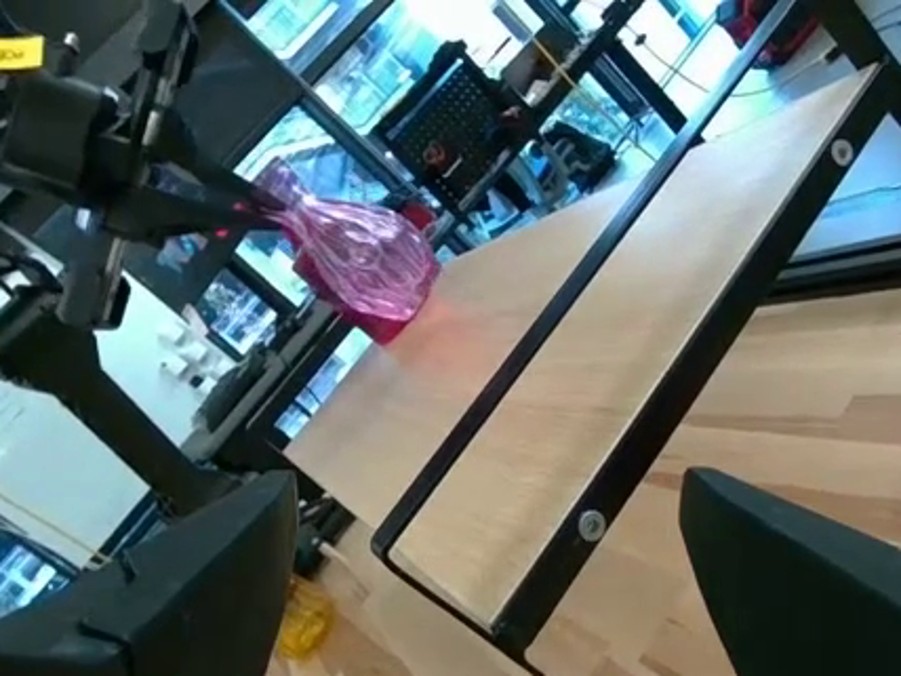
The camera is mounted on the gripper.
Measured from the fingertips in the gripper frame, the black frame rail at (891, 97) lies 13.5 centimeters to the right, 6.4 centimeters up and 13.7 centimeters forward.
